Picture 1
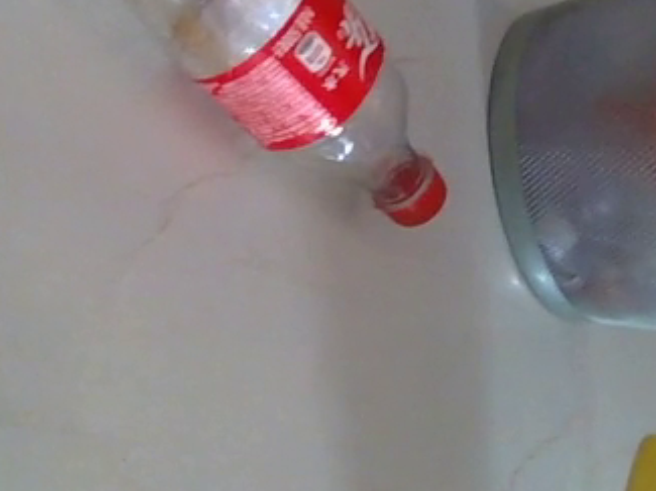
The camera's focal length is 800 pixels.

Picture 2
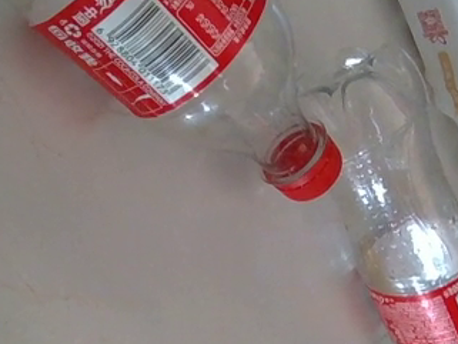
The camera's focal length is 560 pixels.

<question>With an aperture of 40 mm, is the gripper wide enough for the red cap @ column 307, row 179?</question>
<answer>yes</answer>
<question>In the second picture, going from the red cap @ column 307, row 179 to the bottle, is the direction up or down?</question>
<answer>down</answer>
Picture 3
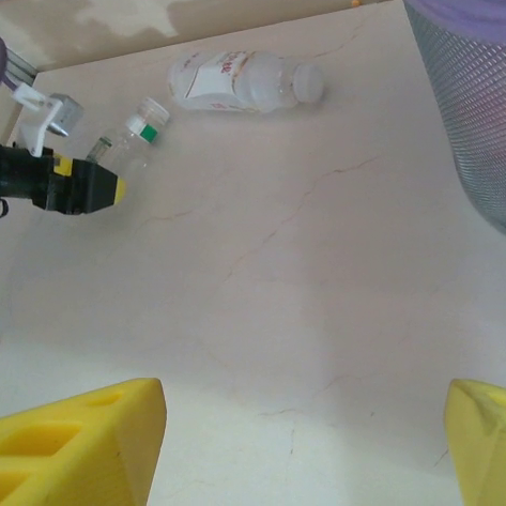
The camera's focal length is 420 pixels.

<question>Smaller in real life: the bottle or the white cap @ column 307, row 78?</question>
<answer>white cap</answer>
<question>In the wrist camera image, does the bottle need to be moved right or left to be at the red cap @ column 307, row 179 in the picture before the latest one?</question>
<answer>left</answer>
